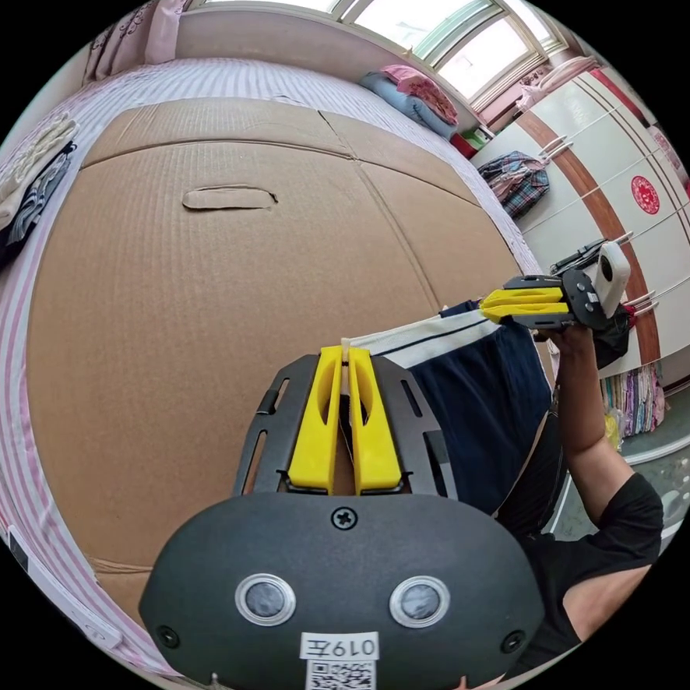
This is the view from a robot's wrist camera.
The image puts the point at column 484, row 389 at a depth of 0.35 metres.
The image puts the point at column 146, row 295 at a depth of 0.17 metres.
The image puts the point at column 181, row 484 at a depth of 0.14 metres.
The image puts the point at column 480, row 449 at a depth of 0.31 metres.
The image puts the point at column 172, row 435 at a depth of 0.15 metres.
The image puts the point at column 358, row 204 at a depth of 0.36 metres.
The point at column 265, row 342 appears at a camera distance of 0.22 metres.
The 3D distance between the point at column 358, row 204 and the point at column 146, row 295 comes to 0.37 metres.
